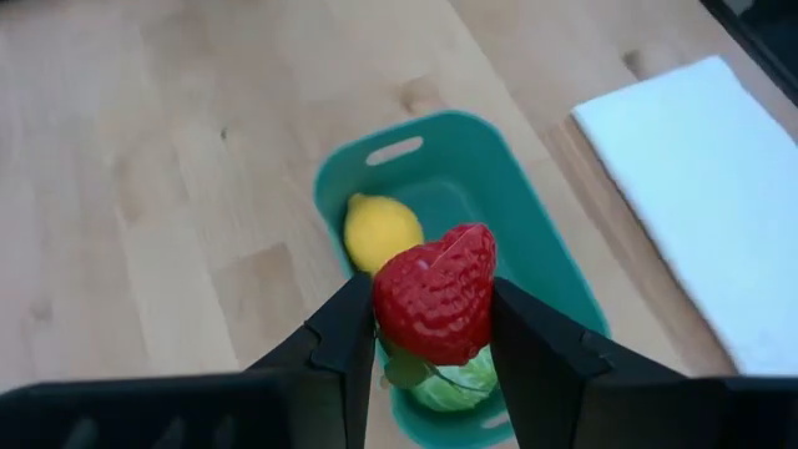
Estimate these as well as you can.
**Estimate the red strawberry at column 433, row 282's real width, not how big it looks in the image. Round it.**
Probably around 1 in.

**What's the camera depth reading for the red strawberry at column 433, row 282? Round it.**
It's about 4 in away.

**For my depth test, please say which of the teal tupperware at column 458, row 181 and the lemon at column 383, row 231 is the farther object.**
the teal tupperware

